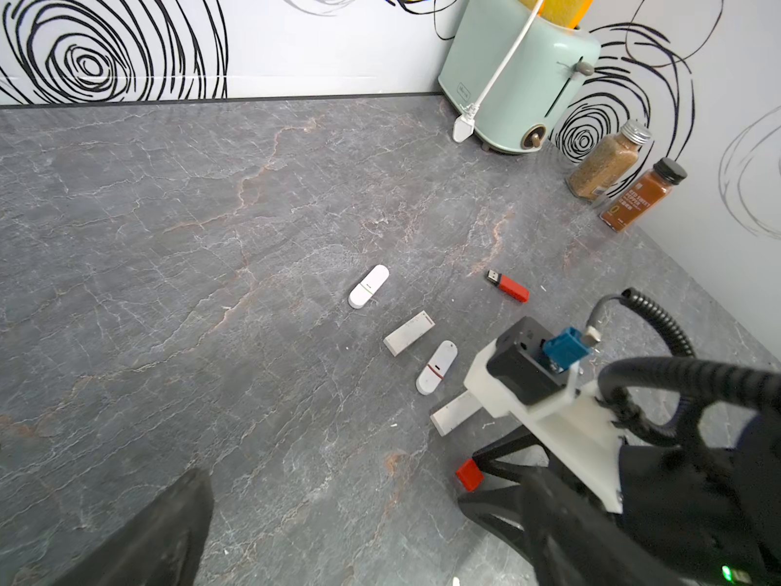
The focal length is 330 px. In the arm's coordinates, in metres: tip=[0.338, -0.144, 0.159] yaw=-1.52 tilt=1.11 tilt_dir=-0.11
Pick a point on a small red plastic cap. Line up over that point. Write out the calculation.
Small red plastic cap: at (469, 472)
Going straight down, the gripper lands at: (292, 517)
Error right in the picture ≈ 0.136 m
Error up in the picture ≈ 0.029 m
Picture right, in the arm's axes = (cos(yaw), sin(yaw)) = (cos(-1.52), sin(-1.52)) = (0.051, -0.999)
Picture up, in the arm's axes = (-sin(yaw), cos(yaw)) = (0.999, 0.051)
Move = error right * picture right + error up * picture up = 0.136 * (0.051, -0.999) + 0.029 * (0.999, 0.051) = (0.036, -0.134) m
Target = tip + move = (0.338, -0.144) + (0.036, -0.134) = (0.374, -0.278) m
Distance to move = sqrt(0.036^2 + (-0.134)^2) = 0.139 m
Already lined up (within 0.02 m)? 0.139 >= 0.02, so no
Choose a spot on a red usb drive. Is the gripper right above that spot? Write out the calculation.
Red usb drive: at (508, 285)
Going straight down, the gripper lands at: (292, 517)
Error right in the picture ≈ 0.224 m
Error up in the picture ≈ 0.218 m
Picture right, in the arm's axes = (cos(yaw), sin(yaw)) = (cos(-1.52), sin(-1.52)) = (0.051, -0.999)
Picture up, in the arm's axes = (-sin(yaw), cos(yaw)) = (0.999, 0.051)
Move = error right * picture right + error up * picture up = 0.224 * (0.051, -0.999) + 0.218 * (0.999, 0.051) = (0.229, -0.213) m
Target = tip + move = (0.338, -0.144) + (0.229, -0.213) = (0.567, -0.357) m
Distance to move = sqrt(0.229^2 + (-0.213)^2) = 0.313 m
Lined up (within 0.02 m)? 0.313 >= 0.02, so no
